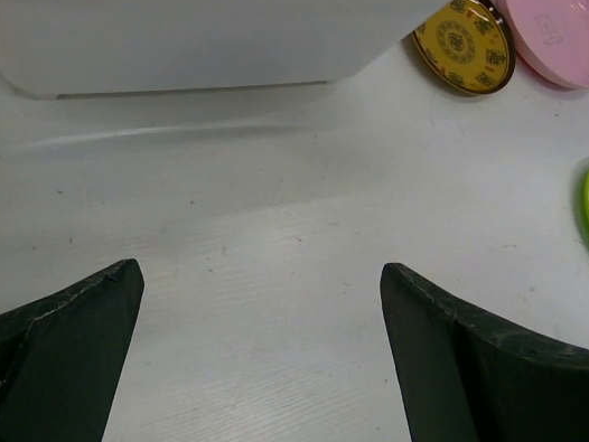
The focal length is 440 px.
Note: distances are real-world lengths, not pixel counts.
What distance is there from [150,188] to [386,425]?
26.9cm

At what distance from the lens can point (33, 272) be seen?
0.931ft

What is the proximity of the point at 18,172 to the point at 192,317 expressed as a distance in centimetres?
15.8

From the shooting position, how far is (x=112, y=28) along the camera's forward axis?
9.14 inches

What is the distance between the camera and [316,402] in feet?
1.120

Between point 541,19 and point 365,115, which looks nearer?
point 365,115

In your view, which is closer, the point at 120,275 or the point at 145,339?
the point at 120,275

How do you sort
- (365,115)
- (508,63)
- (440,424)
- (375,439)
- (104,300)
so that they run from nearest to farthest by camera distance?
(440,424)
(104,300)
(375,439)
(365,115)
(508,63)

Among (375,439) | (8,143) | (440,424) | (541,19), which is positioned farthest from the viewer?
(541,19)

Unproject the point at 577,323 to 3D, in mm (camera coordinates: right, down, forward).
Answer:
(301, 110, 478)

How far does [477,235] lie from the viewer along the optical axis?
45.0 centimetres

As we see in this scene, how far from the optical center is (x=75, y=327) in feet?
0.331

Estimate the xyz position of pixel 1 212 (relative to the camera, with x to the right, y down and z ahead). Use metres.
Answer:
(-0.197, -0.006, 0.285)

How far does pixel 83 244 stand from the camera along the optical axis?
11.84 inches

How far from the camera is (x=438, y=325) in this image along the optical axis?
97 millimetres

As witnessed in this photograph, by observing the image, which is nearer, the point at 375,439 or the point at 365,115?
the point at 375,439

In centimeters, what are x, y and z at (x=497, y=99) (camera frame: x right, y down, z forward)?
(23.4, -14.1, 51.5)

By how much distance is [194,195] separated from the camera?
34.2cm

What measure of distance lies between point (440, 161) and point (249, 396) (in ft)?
0.969

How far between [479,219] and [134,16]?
37.3 cm

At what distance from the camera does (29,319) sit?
90mm

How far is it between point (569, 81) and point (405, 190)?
29.4 centimetres

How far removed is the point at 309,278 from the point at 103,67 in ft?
0.714
